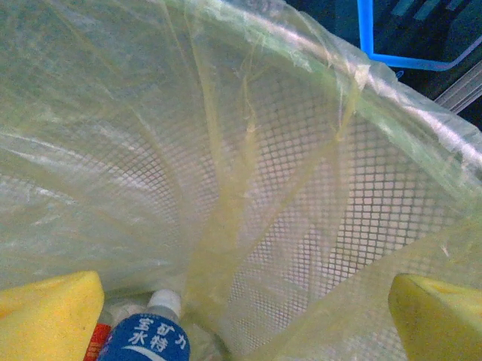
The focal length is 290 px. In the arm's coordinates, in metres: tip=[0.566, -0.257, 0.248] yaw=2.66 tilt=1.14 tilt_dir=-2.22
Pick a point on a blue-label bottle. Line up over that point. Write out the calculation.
Blue-label bottle: at (147, 342)
Going straight down, the gripper lands at: (170, 347)
Error right in the image ≈ -0.018 m
Error up in the image ≈ 0.002 m
Image right, in the arm's axes = (cos(yaw), sin(yaw)) = (cos(2.66), sin(2.66)) = (-0.886, 0.463)
Image up, in the arm's axes = (-sin(yaw), cos(yaw)) = (-0.463, -0.886)
Move = error right · image right + error up · image up = -0.018 · (-0.886, 0.463) + 0.002 · (-0.463, -0.886) = (0.015, -0.010) m
New position = tip + move = (0.566, -0.257) + (0.015, -0.010) = (0.581, -0.267) m
Length of the move = √(0.015² + (-0.010)²) = 0.018 m
Lined up already (within 0.02 m)? 0.018 < 0.02, so yes
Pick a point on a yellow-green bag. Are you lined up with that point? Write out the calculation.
Yellow-green bag: at (226, 150)
Going straight down, the gripper lands at: (170, 347)
Error right in the image ≈ -0.008 m, after correcting for the viewing angle (in raw pixels, the point is right of the landing spot)
Error up in the image ≈ 0.061 m
Image right, in the arm's axes = (cos(yaw), sin(yaw)) = (cos(2.66), sin(2.66)) = (-0.886, 0.463)
Image up, in the arm's axes = (-sin(yaw), cos(yaw)) = (-0.463, -0.886)
Move = error right · image right + error up · image up = -0.008 · (-0.886, 0.463) + 0.061 · (-0.463, -0.886) = (-0.021, -0.058) m
New position = tip + move = (0.566, -0.257) + (-0.021, -0.058) = (0.545, -0.315) m
Length of the move = √((-0.021)² + (-0.058)²) = 0.062 m
Lined up (within 0.02 m)? 0.062 ≥ 0.02, so no
